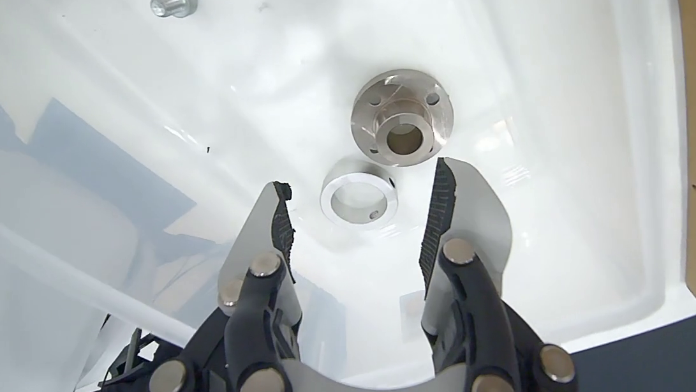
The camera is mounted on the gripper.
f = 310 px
Confirm or deny: the flanged hub is wider than 3 centimeters.

yes

How far back from the lens is the flanged hub in cm?

It's about 15.0 centimeters away.

What distance is the white tray from the camera at in cm?

Roughly 14.9 centimeters from the viewpoint.

